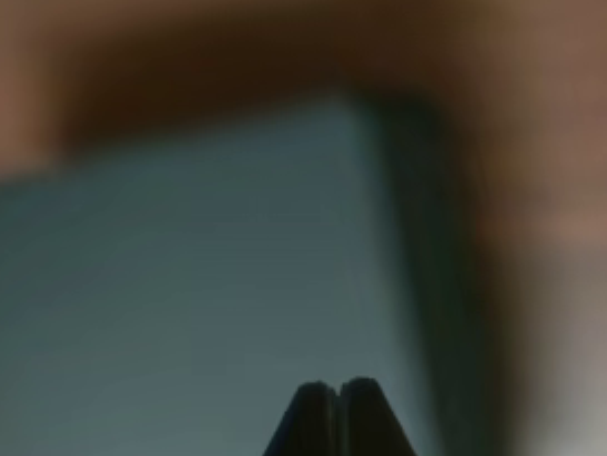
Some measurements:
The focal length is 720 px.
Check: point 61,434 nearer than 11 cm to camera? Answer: nope
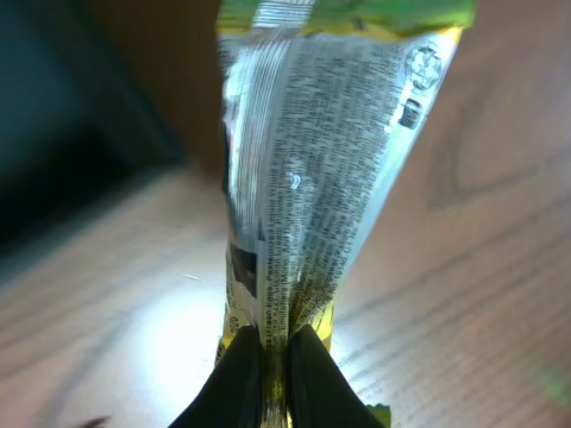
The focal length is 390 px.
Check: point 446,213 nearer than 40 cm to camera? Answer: yep
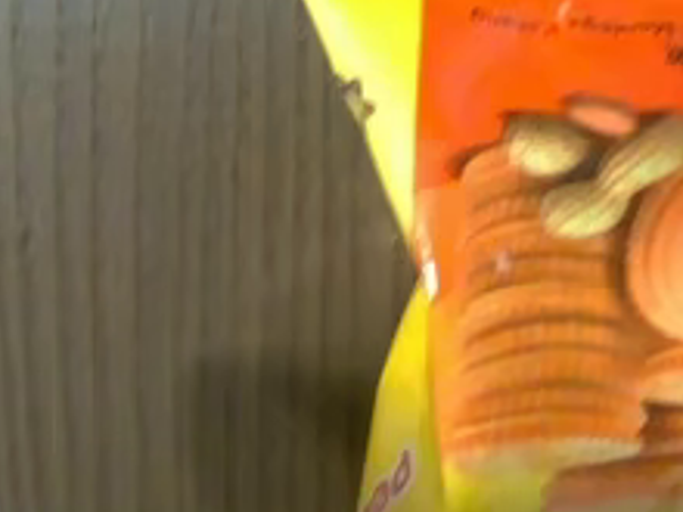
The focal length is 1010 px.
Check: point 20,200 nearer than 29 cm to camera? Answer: yep
